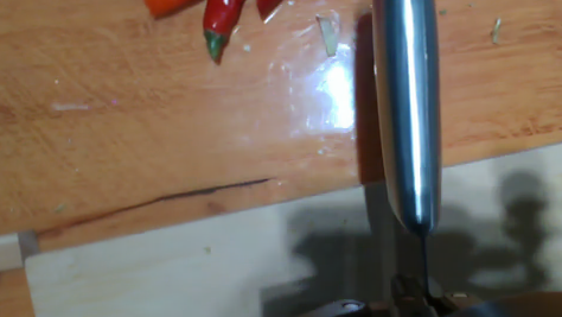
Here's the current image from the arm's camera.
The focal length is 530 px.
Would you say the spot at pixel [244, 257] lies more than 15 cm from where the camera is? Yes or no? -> yes
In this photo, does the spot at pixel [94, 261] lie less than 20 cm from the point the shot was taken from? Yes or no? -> no
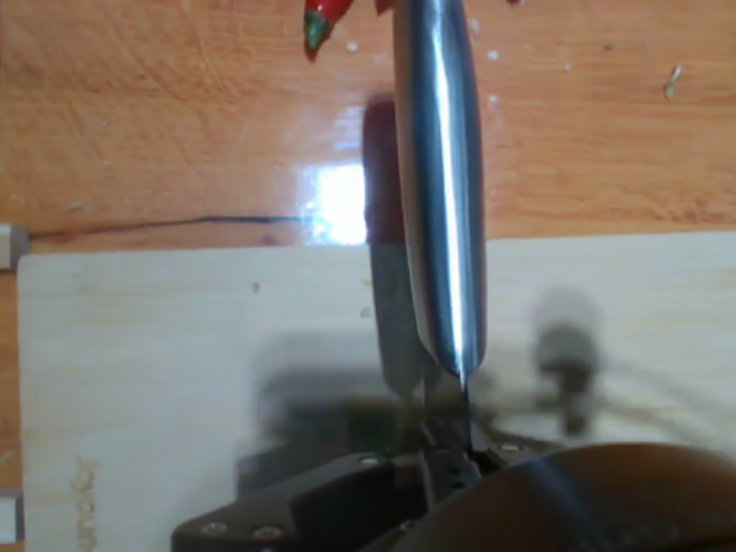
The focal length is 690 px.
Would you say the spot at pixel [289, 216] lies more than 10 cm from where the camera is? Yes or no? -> yes
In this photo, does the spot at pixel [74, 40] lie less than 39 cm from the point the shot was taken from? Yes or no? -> yes
